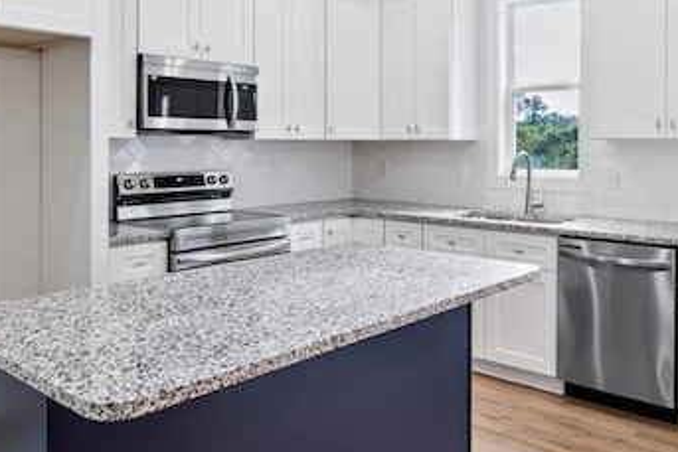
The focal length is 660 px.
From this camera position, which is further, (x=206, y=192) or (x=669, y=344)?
(x=206, y=192)

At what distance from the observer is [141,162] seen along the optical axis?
13.1 feet

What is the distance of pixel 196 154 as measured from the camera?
422 centimetres

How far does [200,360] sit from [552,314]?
99.3 inches

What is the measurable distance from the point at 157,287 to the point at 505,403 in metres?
2.15

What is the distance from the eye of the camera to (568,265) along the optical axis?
333cm

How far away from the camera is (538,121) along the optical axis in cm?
411

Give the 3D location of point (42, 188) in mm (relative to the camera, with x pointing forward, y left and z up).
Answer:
(3525, 1479, 203)

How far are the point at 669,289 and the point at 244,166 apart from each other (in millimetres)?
2733

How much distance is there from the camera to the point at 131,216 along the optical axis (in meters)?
3.83

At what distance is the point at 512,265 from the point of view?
225 cm

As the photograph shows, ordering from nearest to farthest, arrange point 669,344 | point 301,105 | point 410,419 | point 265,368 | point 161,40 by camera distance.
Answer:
point 265,368 < point 410,419 < point 669,344 < point 161,40 < point 301,105

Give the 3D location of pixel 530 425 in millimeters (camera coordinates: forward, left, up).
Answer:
(3174, -927, -953)

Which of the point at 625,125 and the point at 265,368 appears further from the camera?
the point at 625,125

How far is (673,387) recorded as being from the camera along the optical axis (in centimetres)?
303

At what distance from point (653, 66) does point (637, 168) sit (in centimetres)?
64

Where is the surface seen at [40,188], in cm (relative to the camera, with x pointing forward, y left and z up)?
(354, 149, 20)

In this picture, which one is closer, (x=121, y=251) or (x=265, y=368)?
(x=265, y=368)

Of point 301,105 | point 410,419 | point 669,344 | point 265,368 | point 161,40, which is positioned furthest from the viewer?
point 301,105

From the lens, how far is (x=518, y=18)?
13.6ft

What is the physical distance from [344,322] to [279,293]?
0.37 m

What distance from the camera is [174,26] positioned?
143 inches

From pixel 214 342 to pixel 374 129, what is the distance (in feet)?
10.6
